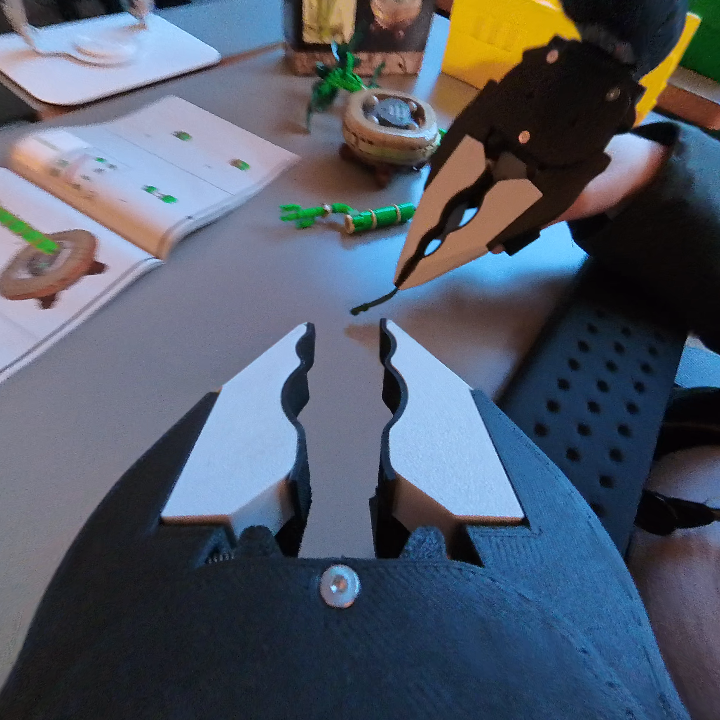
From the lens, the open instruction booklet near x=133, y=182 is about 11 in away.
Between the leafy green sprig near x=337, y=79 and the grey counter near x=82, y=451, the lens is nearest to the grey counter.
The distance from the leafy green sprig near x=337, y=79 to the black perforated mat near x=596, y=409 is 16 in.
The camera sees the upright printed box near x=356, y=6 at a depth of 16 in.
